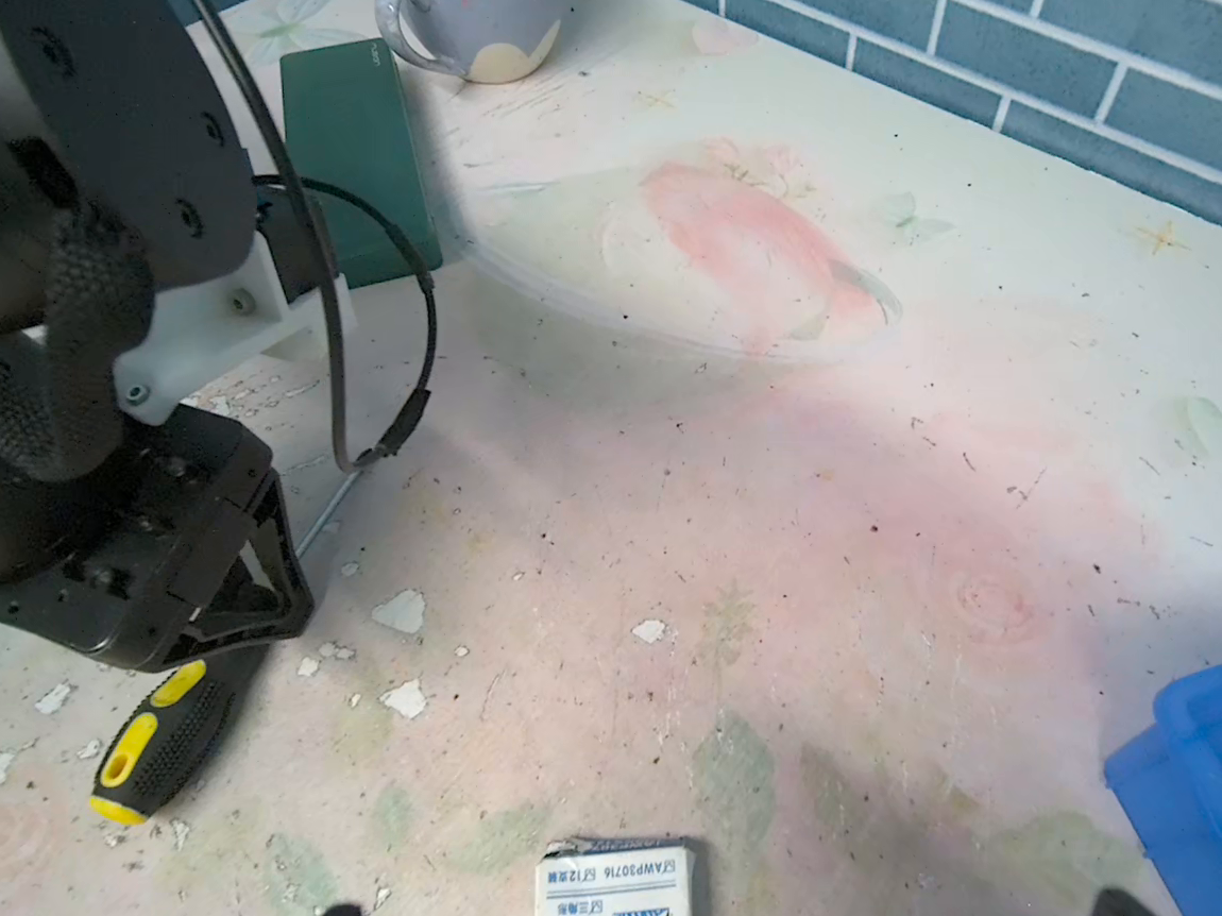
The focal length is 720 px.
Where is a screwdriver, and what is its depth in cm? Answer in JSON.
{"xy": [171, 734], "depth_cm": 24.3}
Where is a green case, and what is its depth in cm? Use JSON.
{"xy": [341, 87], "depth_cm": 44.6}
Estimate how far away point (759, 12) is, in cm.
55.8
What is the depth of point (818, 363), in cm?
36.7
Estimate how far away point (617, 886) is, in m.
0.226
